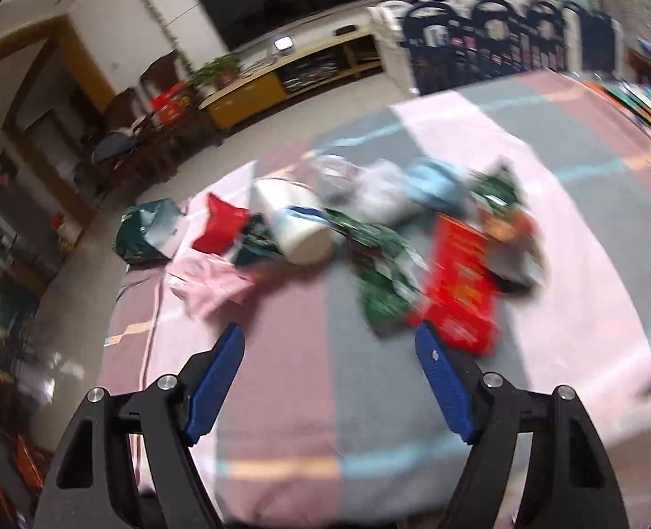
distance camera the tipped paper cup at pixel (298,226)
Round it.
approx. 26 cm

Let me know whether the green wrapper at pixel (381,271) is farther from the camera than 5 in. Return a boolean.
true

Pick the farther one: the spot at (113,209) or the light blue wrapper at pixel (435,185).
the spot at (113,209)

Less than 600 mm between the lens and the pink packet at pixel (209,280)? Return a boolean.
true

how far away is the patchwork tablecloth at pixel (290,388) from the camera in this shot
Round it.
approx. 22 cm

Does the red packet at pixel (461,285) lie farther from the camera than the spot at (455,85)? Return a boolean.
false

